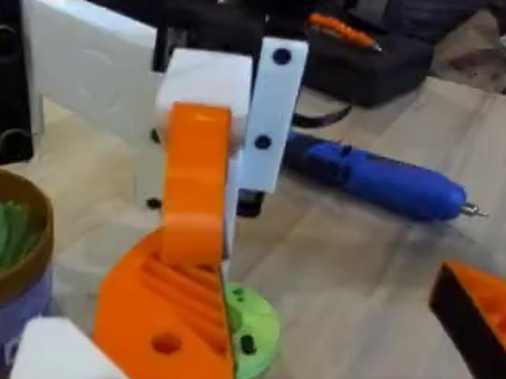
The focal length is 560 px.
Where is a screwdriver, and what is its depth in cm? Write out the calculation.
Location: (382, 180)
Edge pixels: (378, 204), (393, 160)
Apparent span = sqrt((393 - 378)**2 + (204 - 160)**2) = 46 px
Physical span ~ 4.4 cm
Distance = focal length * physical span / apparent span = 560 * 4.4 / 46 = 53.6 cm
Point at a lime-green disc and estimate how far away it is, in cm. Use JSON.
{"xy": [253, 320], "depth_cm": 38.8}
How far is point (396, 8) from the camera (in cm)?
163.6
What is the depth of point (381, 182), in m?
0.534
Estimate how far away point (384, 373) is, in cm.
38.4
